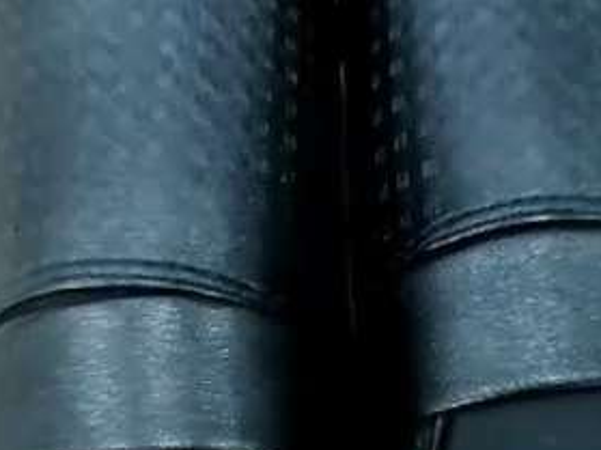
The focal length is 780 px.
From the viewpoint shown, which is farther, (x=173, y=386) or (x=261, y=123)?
(x=261, y=123)

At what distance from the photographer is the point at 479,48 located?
0.119m

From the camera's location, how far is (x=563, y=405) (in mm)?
95

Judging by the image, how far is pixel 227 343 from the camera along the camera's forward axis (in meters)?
0.105

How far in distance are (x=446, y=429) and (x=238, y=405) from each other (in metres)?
0.028

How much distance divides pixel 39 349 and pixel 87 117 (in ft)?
0.119

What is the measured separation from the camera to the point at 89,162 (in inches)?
4.53

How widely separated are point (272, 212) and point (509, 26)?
4.7cm

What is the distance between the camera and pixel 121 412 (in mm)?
98

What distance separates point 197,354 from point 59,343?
20mm

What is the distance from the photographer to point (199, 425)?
0.321ft

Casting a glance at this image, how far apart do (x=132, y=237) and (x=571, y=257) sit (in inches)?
2.44

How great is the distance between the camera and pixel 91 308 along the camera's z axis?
106 millimetres

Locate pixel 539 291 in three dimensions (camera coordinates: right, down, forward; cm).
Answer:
(3.2, 0.9, 10.1)

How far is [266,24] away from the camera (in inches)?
5.00

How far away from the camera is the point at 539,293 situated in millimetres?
101

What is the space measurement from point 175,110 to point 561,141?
2.28 inches

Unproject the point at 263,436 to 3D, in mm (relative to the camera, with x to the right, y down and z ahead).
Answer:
(-5, 28, 100)

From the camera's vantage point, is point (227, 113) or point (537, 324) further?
point (227, 113)

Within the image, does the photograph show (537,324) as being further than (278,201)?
No

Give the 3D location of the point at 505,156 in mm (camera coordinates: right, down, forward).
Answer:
(30, -11, 113)
